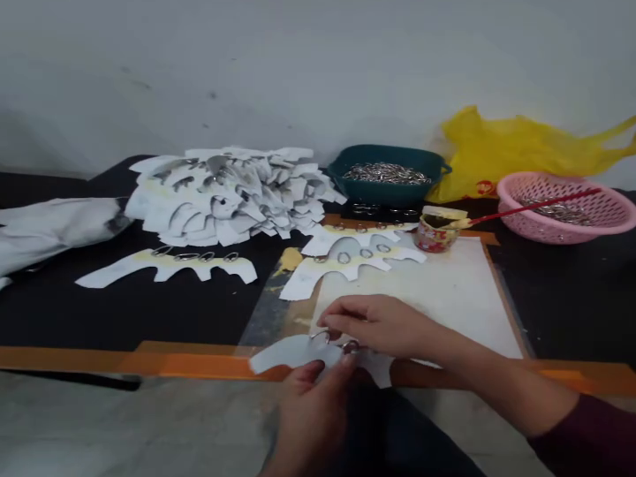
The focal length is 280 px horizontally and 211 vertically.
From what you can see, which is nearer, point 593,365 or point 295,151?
point 593,365

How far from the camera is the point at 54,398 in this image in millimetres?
925

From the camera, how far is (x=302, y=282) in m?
0.40

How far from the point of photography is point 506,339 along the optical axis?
0.30m

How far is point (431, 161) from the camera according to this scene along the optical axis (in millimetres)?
628

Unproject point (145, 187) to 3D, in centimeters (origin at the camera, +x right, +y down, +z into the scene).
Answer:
(-26.0, -10.0, 50.2)

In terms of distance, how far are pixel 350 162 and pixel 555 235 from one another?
43.6 cm

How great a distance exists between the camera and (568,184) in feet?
1.62

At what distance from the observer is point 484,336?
0.31 meters

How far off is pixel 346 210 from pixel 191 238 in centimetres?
27.7

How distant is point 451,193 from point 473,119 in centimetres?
17.6

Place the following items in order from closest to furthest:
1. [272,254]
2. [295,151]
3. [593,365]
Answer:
[593,365] < [272,254] < [295,151]

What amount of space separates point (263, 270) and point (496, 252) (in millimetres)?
388

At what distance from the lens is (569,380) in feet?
0.80

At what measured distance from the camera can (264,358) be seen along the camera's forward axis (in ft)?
0.86

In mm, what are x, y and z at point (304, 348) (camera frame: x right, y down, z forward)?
(-12, 141, 257)

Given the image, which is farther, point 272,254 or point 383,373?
point 272,254

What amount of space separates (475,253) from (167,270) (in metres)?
0.48

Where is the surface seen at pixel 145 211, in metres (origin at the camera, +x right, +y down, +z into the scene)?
(-0.260, -0.051, 0.495)

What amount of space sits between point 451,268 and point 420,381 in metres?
0.23

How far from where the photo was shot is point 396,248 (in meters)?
0.45

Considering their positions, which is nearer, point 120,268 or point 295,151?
point 120,268

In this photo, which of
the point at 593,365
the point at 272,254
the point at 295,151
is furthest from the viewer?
the point at 295,151
